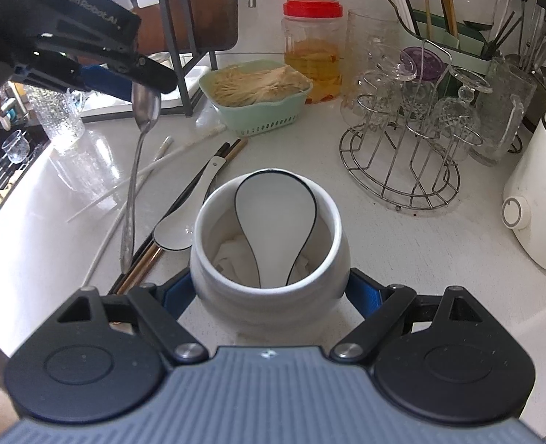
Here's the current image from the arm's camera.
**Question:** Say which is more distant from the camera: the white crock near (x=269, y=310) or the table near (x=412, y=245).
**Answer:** The table

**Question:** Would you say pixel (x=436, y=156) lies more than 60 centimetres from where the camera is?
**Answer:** Nope

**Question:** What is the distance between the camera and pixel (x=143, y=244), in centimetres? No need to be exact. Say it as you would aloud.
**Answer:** Twenty-six centimetres

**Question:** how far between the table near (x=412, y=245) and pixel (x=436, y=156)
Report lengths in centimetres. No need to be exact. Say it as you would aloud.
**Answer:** Sixteen centimetres

